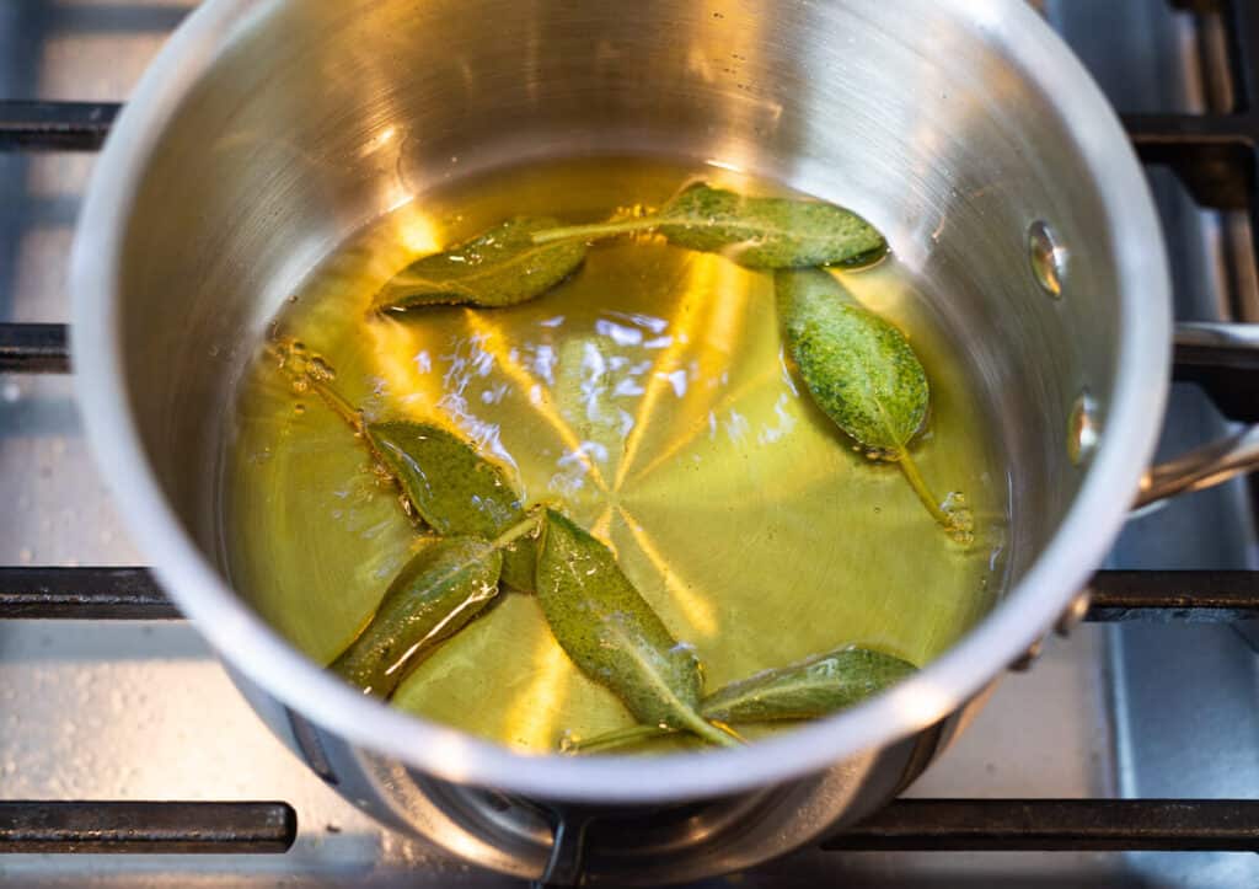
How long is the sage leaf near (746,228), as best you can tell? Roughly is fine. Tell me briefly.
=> Looks like 7 centimeters.
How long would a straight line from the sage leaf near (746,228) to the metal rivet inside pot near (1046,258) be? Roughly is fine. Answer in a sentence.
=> My estimate is 6 centimeters.
